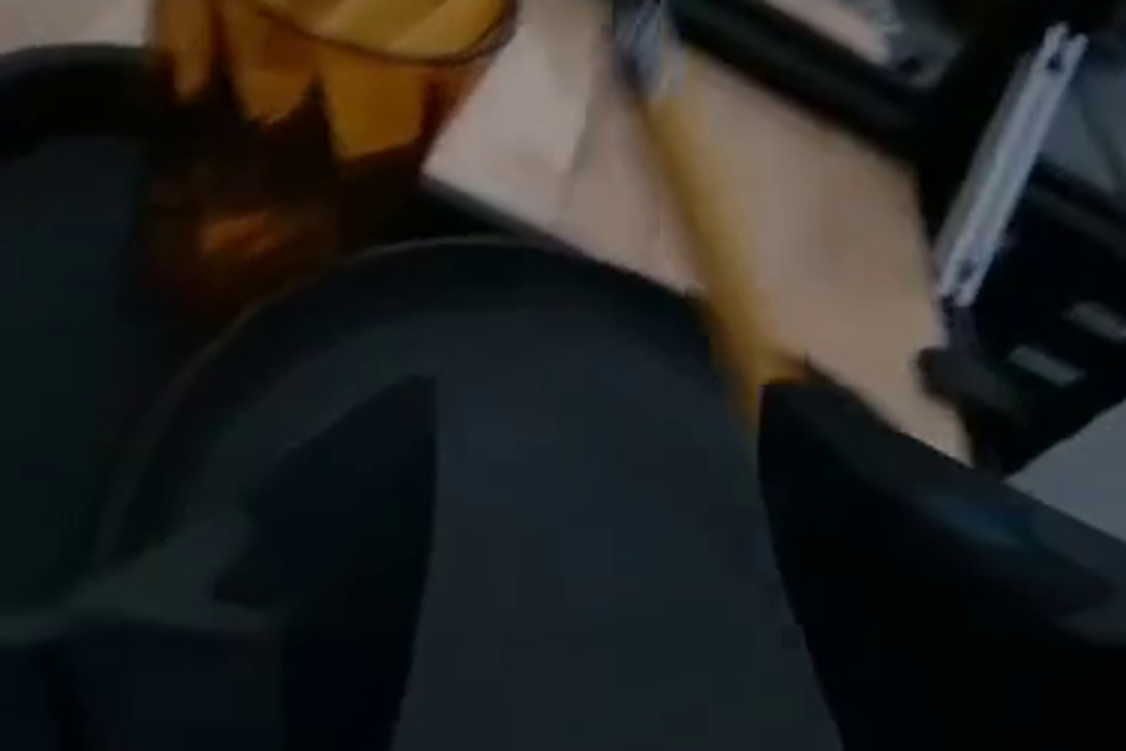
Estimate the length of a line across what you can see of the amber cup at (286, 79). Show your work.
Physical size ≈ 7.0 cm
Edge pixels: (170, 76), (473, 85)
Apparent size = √((473 - 170)² + (85 - 76)²) = 303 px
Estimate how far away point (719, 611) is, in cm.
28.2
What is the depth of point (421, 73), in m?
0.217
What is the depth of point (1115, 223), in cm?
56.8
